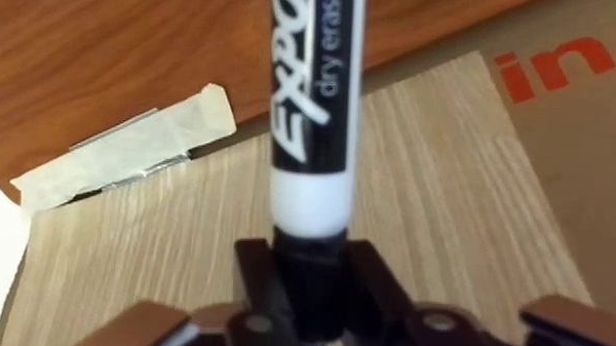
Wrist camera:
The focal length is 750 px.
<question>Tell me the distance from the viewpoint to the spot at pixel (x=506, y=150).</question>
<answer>Roughly 0.270 meters.</answer>
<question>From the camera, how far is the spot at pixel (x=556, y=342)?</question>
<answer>It's roughly 0.127 meters from the lens.</answer>
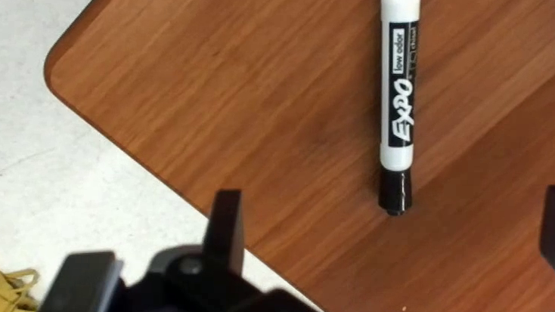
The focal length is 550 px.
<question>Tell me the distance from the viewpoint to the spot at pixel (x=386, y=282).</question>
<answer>Roughly 0.334 meters.</answer>
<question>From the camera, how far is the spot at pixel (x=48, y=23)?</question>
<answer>It's roughly 1.002 meters from the lens.</answer>
